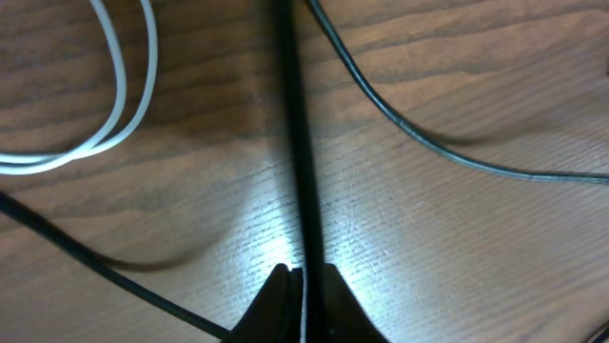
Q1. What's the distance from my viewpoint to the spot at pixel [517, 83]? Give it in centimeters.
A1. Somewhere near 16.7 centimeters.

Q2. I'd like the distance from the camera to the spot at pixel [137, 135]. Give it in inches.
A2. Estimated at 5.2 inches.

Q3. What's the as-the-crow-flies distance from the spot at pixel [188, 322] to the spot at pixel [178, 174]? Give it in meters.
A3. Roughly 0.079 meters in a straight line.

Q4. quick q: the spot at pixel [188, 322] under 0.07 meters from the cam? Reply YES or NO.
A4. NO.

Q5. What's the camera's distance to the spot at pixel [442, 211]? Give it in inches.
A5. I'd say 6.9 inches.

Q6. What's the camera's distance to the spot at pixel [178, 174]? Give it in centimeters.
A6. About 14.0 centimeters.

